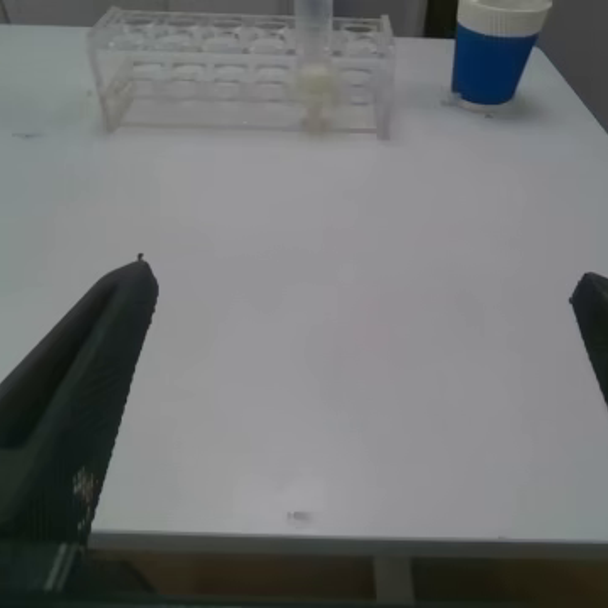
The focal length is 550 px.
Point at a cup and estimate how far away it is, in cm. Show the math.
Pixel: (500, 24)
Edges: (454, 49), (527, 56)
Span in pixels = √((527 - 454)² + (56 - 49)²) = 73 px
Actual span ≈ 6.1 cm
Depth = focal length · actual span / span in pixels = 550 · 6.1 / 73 = 46.0 cm
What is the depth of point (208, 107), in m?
0.480
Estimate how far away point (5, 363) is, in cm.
28.3
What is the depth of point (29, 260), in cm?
34.1
